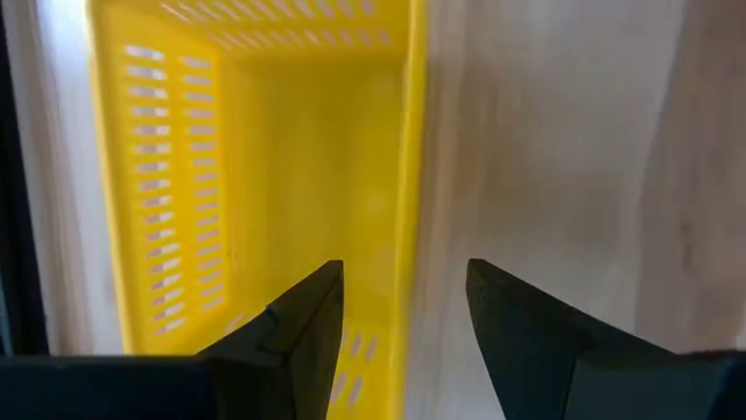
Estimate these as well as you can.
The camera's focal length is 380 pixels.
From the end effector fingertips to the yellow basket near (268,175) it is 0.105 m.
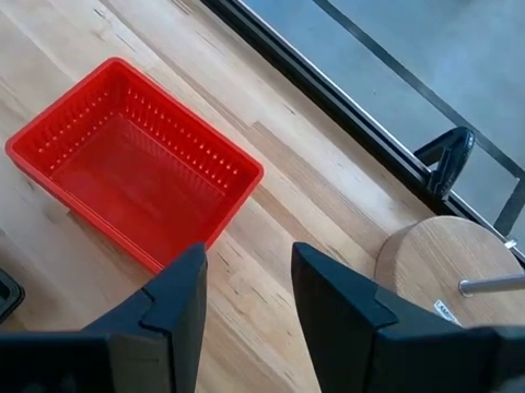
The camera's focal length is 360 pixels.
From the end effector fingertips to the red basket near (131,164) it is 0.240 m.
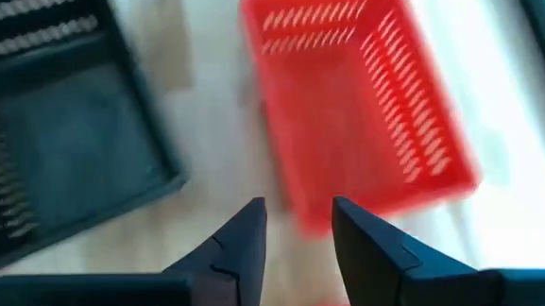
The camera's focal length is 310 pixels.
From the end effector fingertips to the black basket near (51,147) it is 0.191 m.
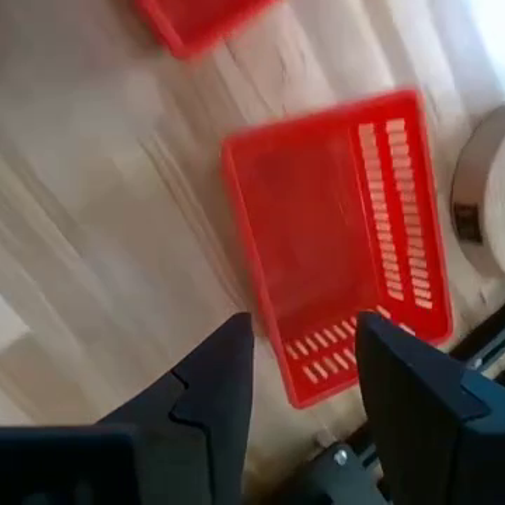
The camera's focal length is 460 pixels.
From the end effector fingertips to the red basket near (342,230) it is 0.200 m.
